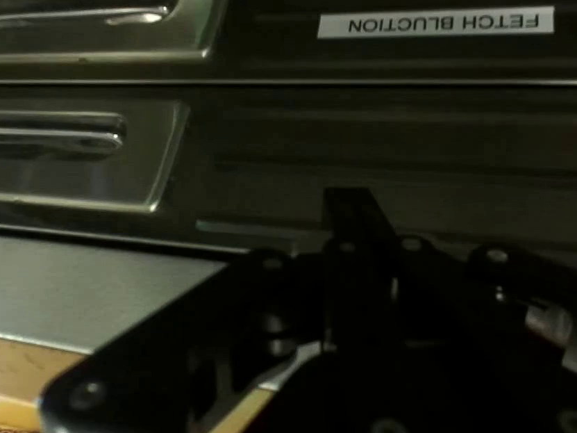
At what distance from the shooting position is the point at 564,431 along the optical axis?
0.229 ft

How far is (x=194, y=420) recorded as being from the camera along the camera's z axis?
0.090 meters

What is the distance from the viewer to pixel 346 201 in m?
0.156

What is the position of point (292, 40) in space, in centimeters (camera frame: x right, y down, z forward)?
(0.2, -8.0, 23.1)

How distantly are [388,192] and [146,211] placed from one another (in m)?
0.097

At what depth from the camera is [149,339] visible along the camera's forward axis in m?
0.093

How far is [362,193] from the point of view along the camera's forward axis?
0.166 metres

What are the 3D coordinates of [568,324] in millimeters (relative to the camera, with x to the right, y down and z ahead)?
(59, 23, 109)

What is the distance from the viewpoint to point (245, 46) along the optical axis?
0.235m

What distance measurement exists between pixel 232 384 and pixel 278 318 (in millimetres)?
18

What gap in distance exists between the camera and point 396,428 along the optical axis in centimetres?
6.9

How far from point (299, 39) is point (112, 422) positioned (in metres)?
0.191

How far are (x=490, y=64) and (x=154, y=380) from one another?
180mm

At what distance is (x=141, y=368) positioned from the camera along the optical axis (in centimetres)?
8.7

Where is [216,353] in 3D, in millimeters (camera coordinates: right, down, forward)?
(-14, 27, 101)

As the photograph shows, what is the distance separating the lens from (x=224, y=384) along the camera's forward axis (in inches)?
4.20
